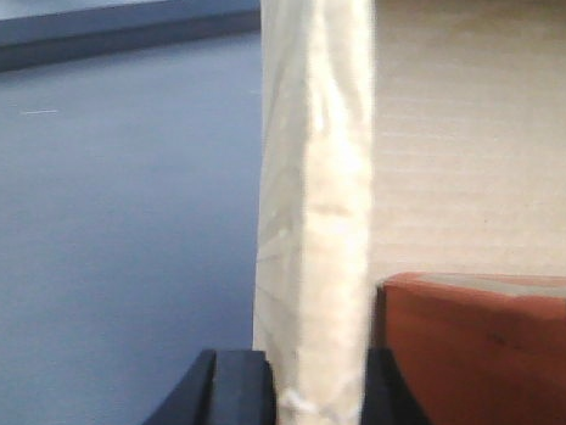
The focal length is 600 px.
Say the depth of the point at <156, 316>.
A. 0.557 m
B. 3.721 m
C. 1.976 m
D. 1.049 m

A. 0.557 m

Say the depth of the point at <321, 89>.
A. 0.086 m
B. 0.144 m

A. 0.086 m

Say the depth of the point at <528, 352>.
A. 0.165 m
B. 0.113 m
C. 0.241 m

B. 0.113 m

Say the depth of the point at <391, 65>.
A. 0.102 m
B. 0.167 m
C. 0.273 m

C. 0.273 m

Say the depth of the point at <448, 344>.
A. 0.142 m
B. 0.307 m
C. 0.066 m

A. 0.142 m

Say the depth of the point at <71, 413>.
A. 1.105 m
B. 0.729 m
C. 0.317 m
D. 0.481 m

D. 0.481 m

